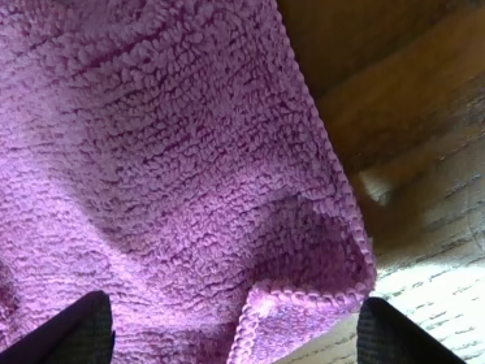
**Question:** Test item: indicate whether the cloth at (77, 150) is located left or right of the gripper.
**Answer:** The cloth at (77, 150)? left.

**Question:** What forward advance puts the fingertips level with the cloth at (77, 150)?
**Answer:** Looks like 1.9 centimetres.

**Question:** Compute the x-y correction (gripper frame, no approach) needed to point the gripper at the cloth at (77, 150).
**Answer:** Move 3.6 centimetres left and 3.5 centimetres up.

